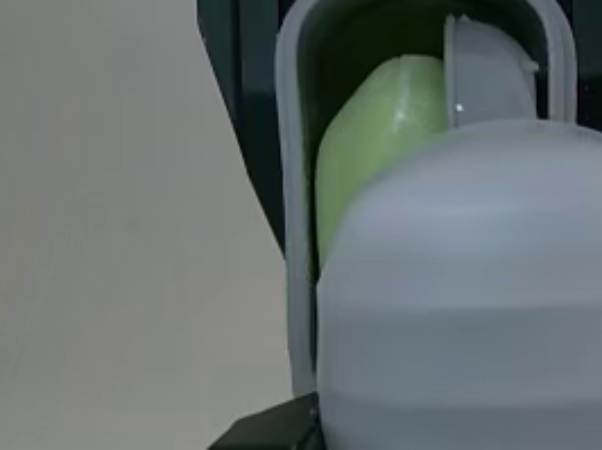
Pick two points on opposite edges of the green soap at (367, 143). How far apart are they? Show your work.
Physical size ≈ 2.5 cm
Endpoints: (315, 201), (443, 63)
Apparent size = √((443 - 315)² + (201 - 63)²) = 188 px
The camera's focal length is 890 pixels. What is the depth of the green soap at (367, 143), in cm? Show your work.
Depth = focal length × physical size / apparent size = 890 × 2.5 / 188 = 11.8 cm
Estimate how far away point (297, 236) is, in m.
0.12
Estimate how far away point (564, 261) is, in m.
0.08
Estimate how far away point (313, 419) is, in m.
0.09
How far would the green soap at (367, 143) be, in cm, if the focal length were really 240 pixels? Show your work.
Depth = focal length × physical size / apparent size = 240 × 2.5 / 188 = 3.2 cm
